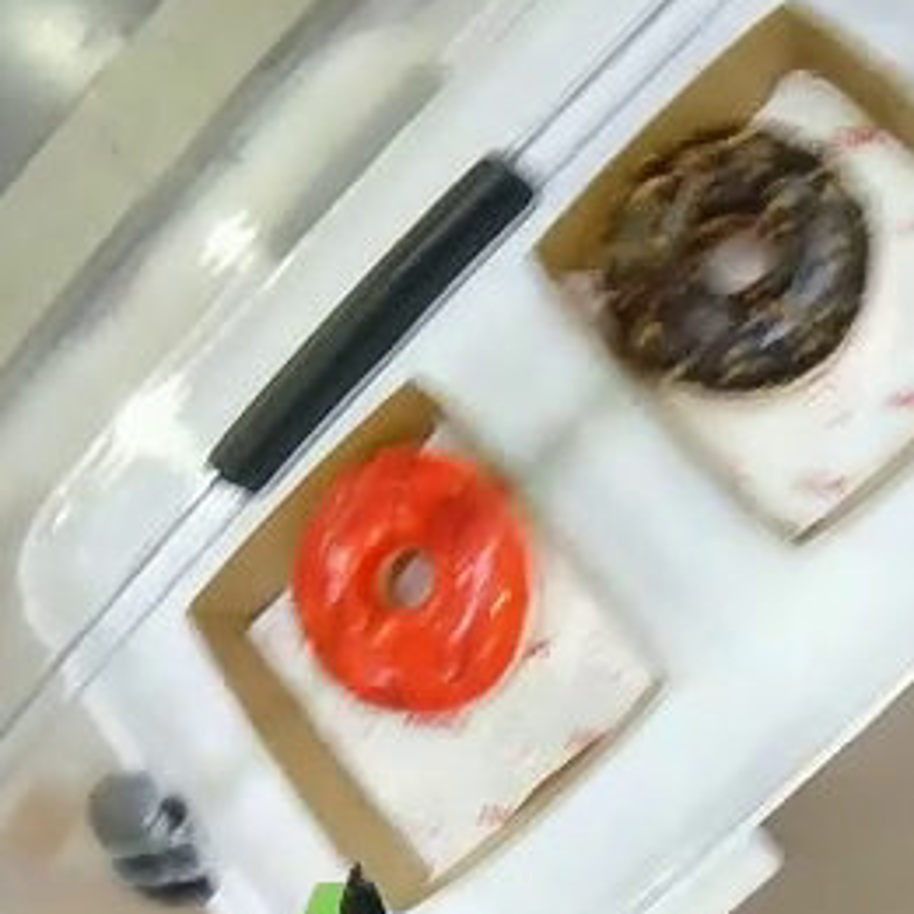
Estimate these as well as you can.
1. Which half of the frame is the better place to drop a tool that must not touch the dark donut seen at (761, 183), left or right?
Left
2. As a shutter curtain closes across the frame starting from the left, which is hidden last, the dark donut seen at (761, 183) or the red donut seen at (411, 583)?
The dark donut
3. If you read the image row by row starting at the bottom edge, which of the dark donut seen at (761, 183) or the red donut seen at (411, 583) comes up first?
The red donut
